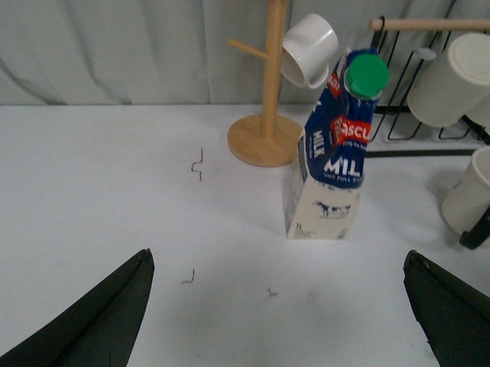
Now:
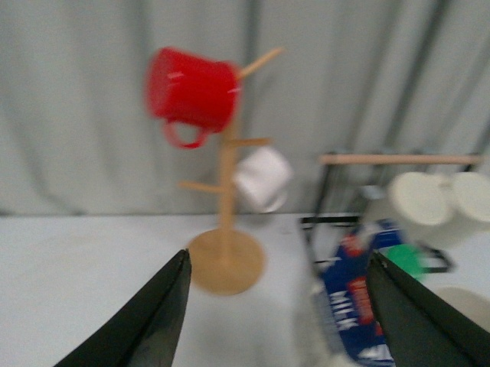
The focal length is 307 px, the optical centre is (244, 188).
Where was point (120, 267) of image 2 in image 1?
[170, 146]
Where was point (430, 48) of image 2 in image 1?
out of view
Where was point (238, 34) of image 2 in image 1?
out of view
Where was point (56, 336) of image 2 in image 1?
[123, 196]
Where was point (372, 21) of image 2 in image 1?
out of view
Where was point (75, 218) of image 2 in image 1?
[123, 108]
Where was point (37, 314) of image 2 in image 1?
[104, 180]
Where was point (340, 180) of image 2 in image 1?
[387, 57]
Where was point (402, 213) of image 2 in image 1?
[456, 73]
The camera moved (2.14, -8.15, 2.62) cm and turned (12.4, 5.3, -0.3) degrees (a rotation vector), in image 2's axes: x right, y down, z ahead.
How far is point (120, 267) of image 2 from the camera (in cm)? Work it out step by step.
In image 1: (170, 146)
Lens distortion: small
With the camera's turn undone = (170, 146) rotated by (-12.4, -5.3, 0.3) degrees = (140, 212)
Disparity in y = 212 - 267 = -55 px
Pixels from centre = 212 - 188 = 24 px
Depth = (focal length * move down - pixels from centre * move ahead) / disparity = (307 * (-8.15) - 24 * 2.62) / (-55) = (-2502.05 - 62.88) / (-55) = -2564.93 / (-55) = 46.6 cm
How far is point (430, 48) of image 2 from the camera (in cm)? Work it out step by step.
In image 1: out of view, so can't triangulate
Depth by eye ~ 39.6 cm
